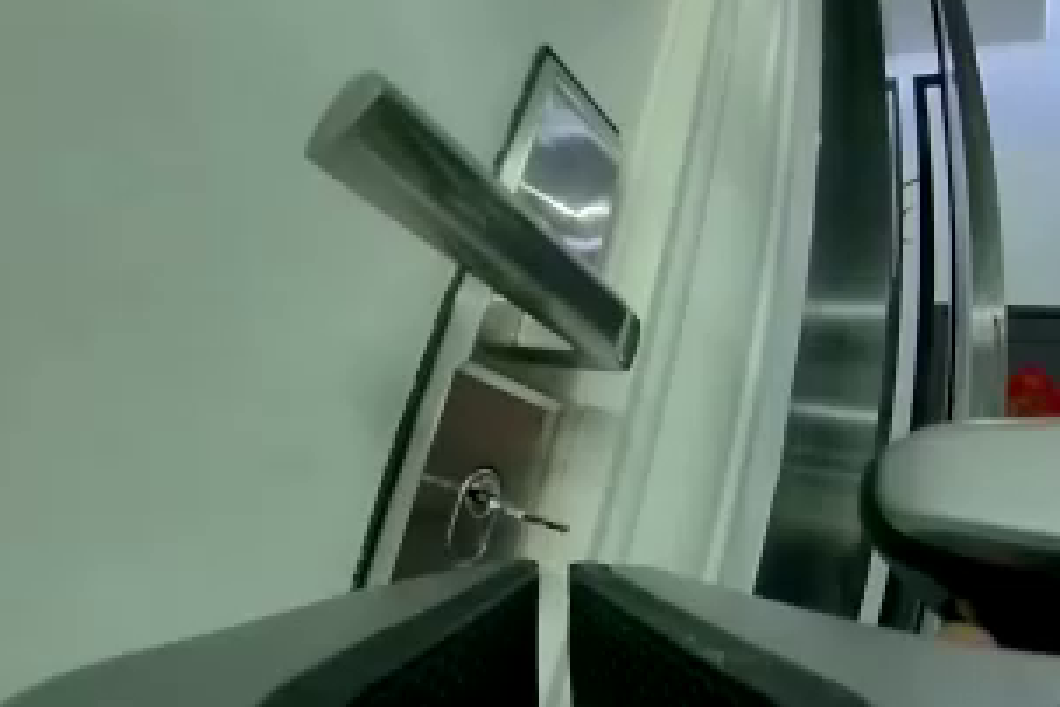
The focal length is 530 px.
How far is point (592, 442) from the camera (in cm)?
23.8
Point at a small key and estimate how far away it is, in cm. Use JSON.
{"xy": [491, 505], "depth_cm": 20.4}
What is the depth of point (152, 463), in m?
0.123
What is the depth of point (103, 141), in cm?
11.1
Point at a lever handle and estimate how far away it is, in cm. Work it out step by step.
Position in the image: (463, 218)
Opposite edges: (456, 263), (513, 196)
Size in pixels = √((513 − 456)² + (263 − 196)²) = 88 px
Real size ≈ 2.3 cm
Distance = focal length × real size / size in pixels = 530 × 2.3 / 88 = 13.9 cm
